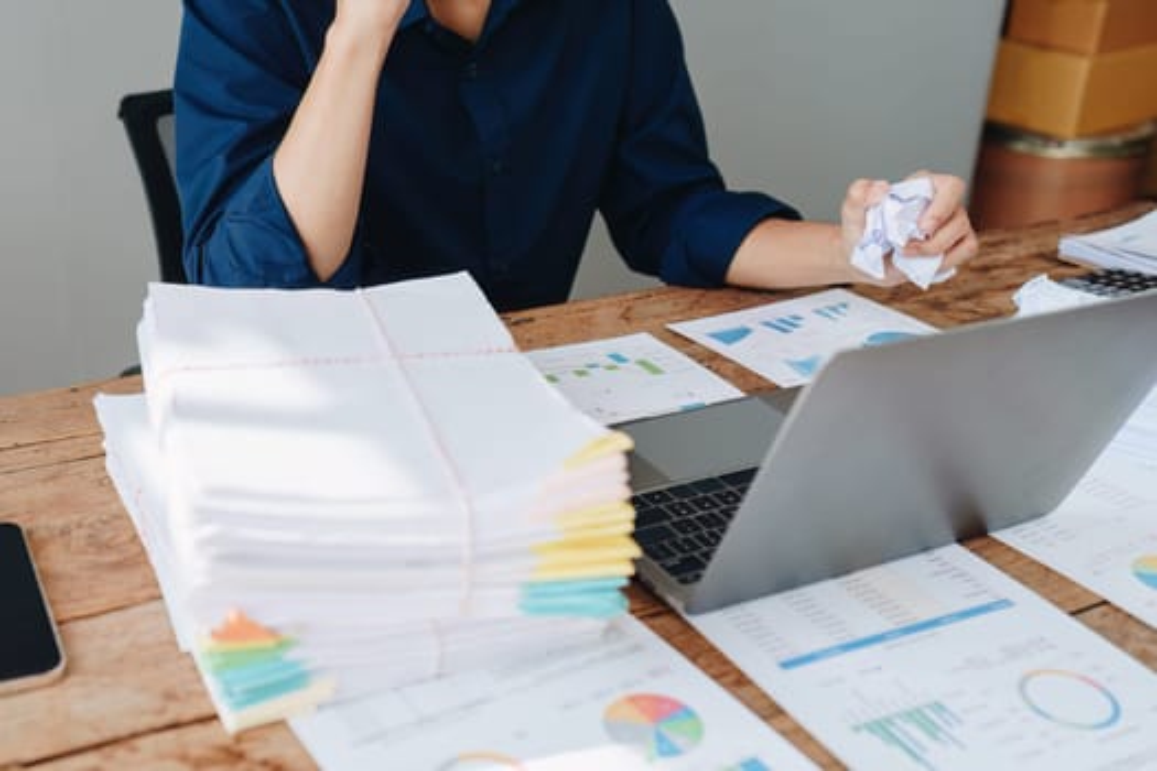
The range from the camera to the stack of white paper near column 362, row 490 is 1.37 m.
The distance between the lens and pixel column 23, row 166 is 2.84 m.
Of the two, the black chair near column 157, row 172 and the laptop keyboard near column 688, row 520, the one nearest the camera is the laptop keyboard.
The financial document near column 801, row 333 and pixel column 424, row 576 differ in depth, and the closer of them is pixel column 424, row 576.
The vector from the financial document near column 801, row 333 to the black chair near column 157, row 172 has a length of 0.71 m.
